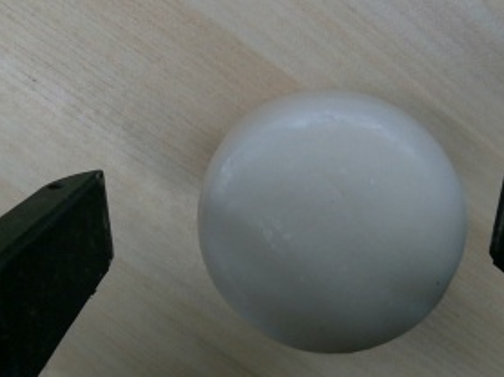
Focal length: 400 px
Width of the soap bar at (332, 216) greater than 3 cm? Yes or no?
Yes
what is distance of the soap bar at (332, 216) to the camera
About 9.2 cm.
